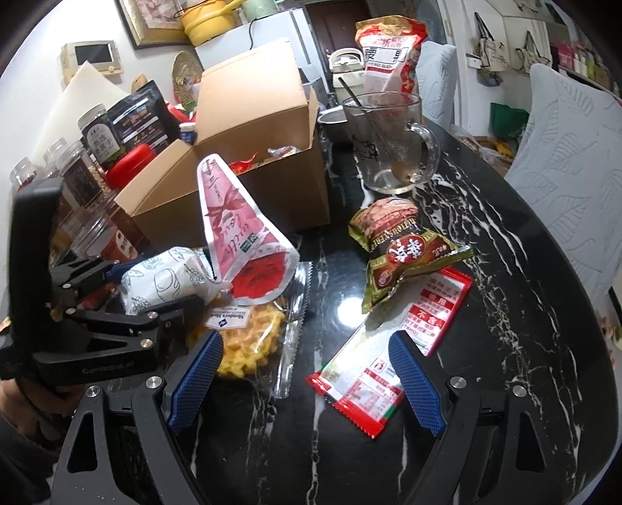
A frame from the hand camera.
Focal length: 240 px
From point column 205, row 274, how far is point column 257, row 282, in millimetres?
41 mm

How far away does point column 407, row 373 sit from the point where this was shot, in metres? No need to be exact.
0.09 m

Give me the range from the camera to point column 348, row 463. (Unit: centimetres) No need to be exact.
11 cm

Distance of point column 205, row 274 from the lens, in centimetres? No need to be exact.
17 cm

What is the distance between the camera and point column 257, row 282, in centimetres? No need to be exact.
18 cm

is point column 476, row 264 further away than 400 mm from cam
nope

